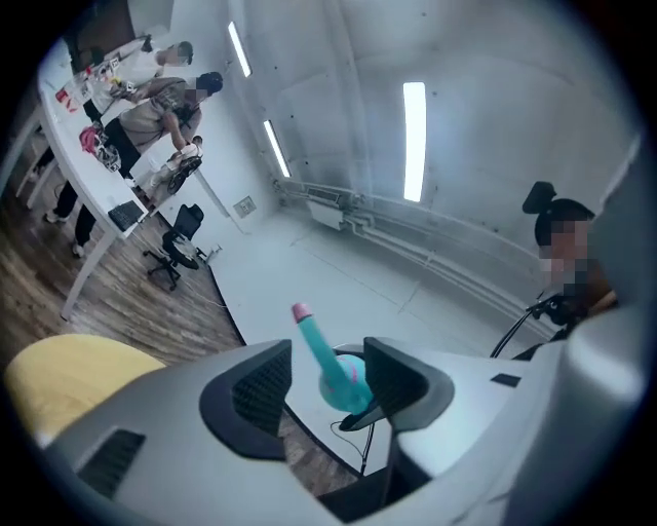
**Question:** Estimate the camera's range to the spot at pixel column 465, row 198. Measure in m. Round it. Just the number.
**Answer:** 1.9

**Question:** depth from camera for the spot at pixel column 230, row 142
Measure in m. Round it. Just the number.
**Answer:** 3.1

**Question:** If you stretched a string from the spot at pixel column 443, row 141 straight to the spot at pixel column 465, row 198, how long would it be, in m? Round it. Just the number.
**Answer:** 0.9

**Question:** How big is the depth gap between the spot at pixel column 225, row 148 and the spot at pixel column 383, row 236, in m? Round it. Just the number.
**Answer:** 0.5

**Question:** Is the spot at pixel column 260, row 230 at a shallower depth than the spot at pixel column 430, row 208? (Y/N)
**Answer:** N

**Question:** What is the depth value of the spot at pixel column 443, row 141, in m? Round it. Just the number.
**Answer:** 1.5

